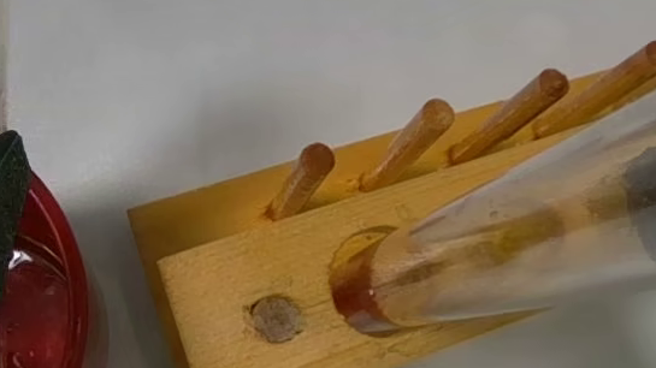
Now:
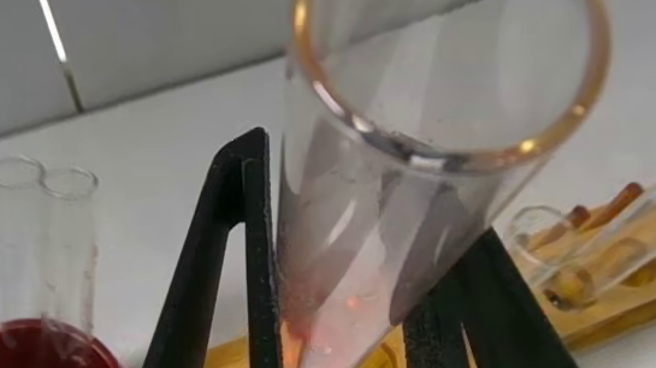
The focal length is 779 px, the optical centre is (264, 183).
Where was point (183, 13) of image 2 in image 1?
out of view
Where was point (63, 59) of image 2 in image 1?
out of view
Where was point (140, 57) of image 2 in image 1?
out of view
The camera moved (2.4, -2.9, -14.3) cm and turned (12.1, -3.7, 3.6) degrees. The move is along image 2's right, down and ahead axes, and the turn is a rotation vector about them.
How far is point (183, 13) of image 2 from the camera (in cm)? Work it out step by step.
Same point in image 1: out of view, so can't triangulate
Estimated depth: about 40.1 cm
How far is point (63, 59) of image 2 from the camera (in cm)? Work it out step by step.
Same point in image 1: out of view, so can't triangulate
Estimated depth: about 40.0 cm
